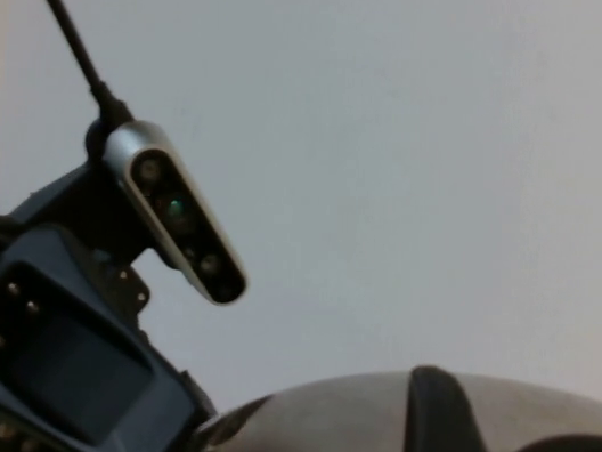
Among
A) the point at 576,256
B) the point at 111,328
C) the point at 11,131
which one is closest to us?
the point at 111,328

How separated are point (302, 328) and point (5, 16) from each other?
40.4 cm

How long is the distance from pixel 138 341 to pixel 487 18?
452mm

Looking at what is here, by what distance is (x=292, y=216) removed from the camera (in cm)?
62.6

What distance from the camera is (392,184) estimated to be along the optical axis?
579mm

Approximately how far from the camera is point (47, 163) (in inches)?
26.07

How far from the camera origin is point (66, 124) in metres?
0.65

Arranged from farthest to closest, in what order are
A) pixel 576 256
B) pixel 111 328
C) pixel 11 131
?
1. pixel 11 131
2. pixel 576 256
3. pixel 111 328

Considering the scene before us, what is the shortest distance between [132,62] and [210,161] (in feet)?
0.39

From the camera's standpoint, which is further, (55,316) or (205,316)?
(205,316)

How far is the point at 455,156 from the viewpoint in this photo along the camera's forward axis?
54.7cm

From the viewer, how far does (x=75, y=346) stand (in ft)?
0.55

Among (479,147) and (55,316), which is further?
(479,147)

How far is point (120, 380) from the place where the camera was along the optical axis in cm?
16.5

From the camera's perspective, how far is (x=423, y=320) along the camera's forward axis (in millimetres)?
562

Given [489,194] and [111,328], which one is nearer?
[111,328]

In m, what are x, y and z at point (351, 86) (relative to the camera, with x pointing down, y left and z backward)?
(-0.119, -0.043, -0.590)

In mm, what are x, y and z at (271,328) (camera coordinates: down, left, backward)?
(96, 27, -648)

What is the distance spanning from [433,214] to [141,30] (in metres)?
0.32

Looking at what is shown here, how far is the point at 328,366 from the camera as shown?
61.8 centimetres

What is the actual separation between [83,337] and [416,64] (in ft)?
1.48

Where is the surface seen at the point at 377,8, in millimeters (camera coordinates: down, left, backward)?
(-178, -63, -573)

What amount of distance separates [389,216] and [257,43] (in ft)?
0.64
